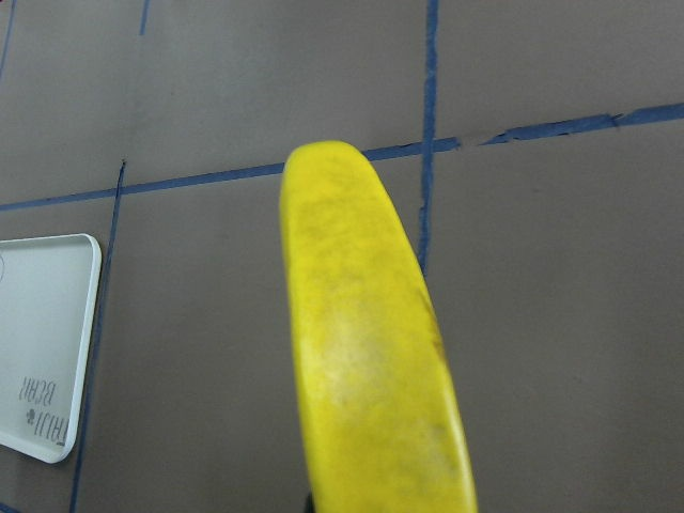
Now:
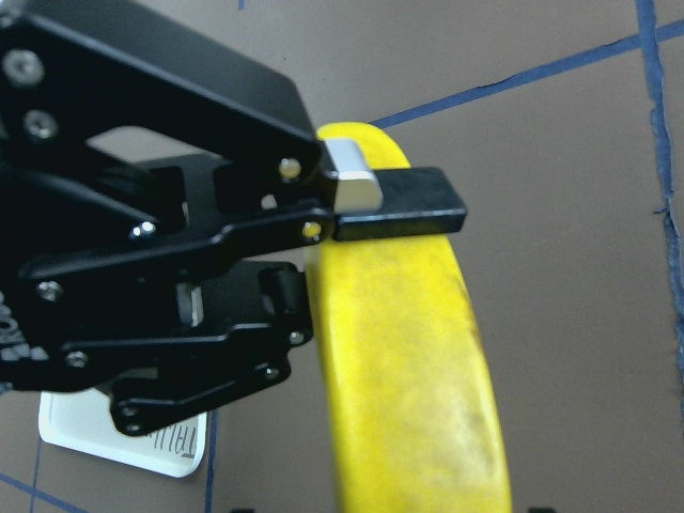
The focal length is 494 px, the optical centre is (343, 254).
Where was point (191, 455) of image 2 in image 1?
[63, 444]
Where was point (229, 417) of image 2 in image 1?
[97, 413]
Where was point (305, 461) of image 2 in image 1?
[152, 457]
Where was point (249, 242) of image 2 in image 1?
moved
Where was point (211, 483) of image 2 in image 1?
[78, 469]
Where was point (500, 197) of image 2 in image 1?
hidden
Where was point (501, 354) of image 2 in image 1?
hidden
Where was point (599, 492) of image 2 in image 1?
hidden
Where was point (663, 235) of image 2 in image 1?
hidden
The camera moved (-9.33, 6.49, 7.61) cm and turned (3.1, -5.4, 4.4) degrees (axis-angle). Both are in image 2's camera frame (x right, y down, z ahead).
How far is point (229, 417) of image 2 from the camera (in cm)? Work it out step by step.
In image 1: (97, 413)
Lens distortion: small
With the camera's turn undone = (97, 413) rotated by (-3.1, 5.4, -4.4) degrees = (162, 452)
Shift in x = 162 - 229 = -67 px
Pixels from centre = 162 - 343 = -181 px
Depth = (focal length * move right - pixels from centre * move ahead) / shift = (494 * (-9.33) - (-181) * 7.61) / (-67) = (-4609.02 - (-1377.41)) / (-67) = -3231.61 / (-67) = 48.2 cm
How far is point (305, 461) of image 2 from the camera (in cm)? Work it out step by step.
In image 1: (152, 457)
Lens distortion: small
With the camera's turn undone = (152, 457) rotated by (-3.1, 5.4, -4.4) degrees = (217, 495)
Shift in x = 217 - 305 = -88 px
Pixels from centre = 217 - 343 = -126 px
Depth = (focal length * move right - pixels from centre * move ahead) / shift = (494 * (-9.33) - (-126) * 7.61) / (-88) = (-4609.02 - (-958.86)) / (-88) = -3650.16 / (-88) = 41.5 cm
